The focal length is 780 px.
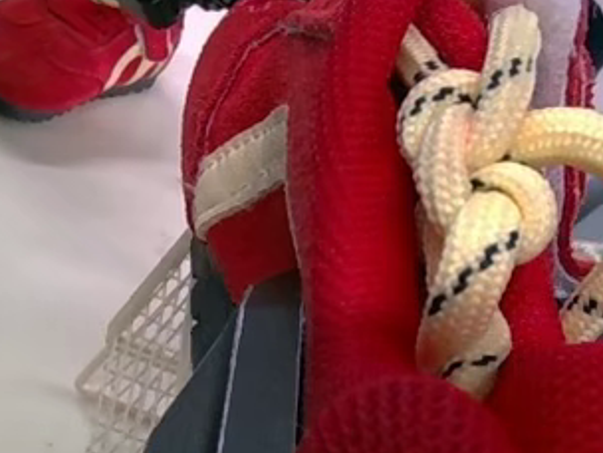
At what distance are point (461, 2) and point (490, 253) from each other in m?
0.030

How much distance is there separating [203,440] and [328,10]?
0.045 meters

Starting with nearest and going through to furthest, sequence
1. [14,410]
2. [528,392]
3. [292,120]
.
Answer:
[528,392] < [292,120] < [14,410]

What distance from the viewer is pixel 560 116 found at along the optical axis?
70 mm

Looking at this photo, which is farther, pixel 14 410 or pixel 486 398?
pixel 14 410

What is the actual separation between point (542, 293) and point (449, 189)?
0.014m

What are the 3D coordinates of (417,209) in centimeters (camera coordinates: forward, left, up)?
(6.9, -1.0, 0.2)

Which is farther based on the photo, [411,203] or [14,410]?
[14,410]

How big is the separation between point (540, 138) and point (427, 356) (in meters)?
0.022

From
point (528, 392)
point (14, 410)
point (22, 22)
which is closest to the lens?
point (528, 392)

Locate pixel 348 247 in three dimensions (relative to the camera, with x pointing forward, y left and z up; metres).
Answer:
(0.069, -0.004, -0.002)

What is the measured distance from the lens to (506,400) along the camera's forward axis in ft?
0.202

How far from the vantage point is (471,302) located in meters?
0.064

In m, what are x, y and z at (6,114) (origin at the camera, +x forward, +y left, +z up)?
(0.392, 0.144, 0.055)

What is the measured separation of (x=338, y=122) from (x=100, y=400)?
25.7 centimetres

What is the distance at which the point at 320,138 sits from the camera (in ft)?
0.243

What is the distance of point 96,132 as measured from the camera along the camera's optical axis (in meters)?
0.418

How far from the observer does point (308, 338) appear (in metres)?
0.069

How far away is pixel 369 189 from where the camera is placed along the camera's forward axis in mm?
71

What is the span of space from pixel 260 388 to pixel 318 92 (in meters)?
0.029

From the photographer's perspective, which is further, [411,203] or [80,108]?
[80,108]

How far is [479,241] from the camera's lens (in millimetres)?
63

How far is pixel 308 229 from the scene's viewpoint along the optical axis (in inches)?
2.87
